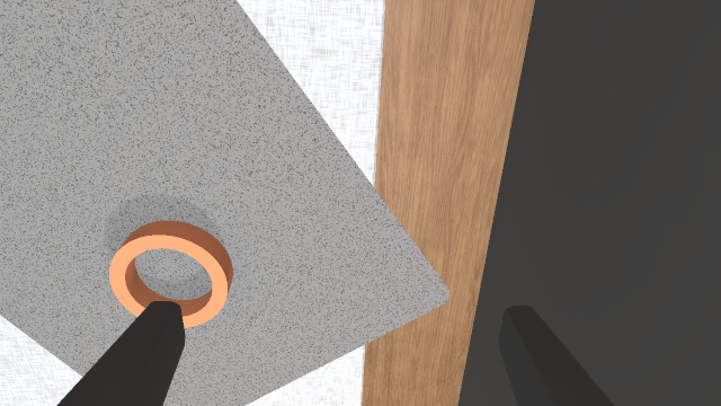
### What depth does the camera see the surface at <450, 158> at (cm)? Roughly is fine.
approximately 112 cm

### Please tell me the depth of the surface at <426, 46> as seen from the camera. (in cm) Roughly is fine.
approximately 100 cm

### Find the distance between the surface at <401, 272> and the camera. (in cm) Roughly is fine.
approximately 48 cm

